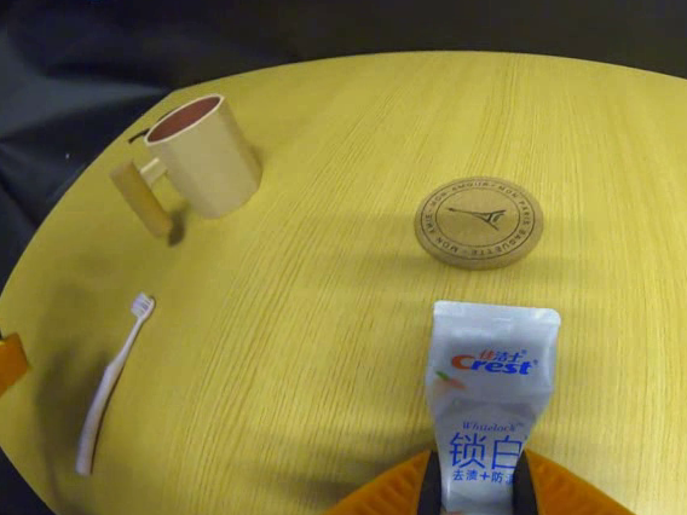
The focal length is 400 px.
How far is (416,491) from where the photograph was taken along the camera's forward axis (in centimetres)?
10.5

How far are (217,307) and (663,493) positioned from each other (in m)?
0.318

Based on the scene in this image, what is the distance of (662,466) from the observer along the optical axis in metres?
0.123

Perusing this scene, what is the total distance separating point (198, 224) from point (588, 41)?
1.759 ft

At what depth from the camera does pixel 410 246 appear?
27.2 cm

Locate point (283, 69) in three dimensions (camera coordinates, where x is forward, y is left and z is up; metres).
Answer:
(0.589, 0.128, 0.355)

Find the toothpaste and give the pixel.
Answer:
(490, 388)

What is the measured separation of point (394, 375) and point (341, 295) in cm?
7.4

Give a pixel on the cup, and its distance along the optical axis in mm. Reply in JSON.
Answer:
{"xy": [203, 156], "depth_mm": 296}

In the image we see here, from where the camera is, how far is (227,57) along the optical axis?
1.986ft

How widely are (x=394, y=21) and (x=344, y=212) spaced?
377 millimetres

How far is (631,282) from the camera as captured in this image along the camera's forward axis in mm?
205

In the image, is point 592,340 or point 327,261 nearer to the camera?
point 592,340

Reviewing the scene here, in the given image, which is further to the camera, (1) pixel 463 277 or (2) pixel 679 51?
(2) pixel 679 51

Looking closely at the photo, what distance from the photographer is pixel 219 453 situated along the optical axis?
204 millimetres

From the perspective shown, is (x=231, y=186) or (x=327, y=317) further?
(x=231, y=186)

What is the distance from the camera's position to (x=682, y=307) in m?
0.180

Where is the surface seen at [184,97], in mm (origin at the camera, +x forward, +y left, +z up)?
(650, 334, 342)

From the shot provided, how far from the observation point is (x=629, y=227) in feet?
0.766
